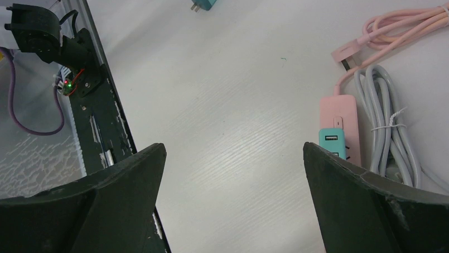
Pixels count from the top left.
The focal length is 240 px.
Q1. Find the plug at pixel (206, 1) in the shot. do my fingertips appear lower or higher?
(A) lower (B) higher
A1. A

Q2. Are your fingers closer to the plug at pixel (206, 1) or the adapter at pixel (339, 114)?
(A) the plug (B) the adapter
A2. B

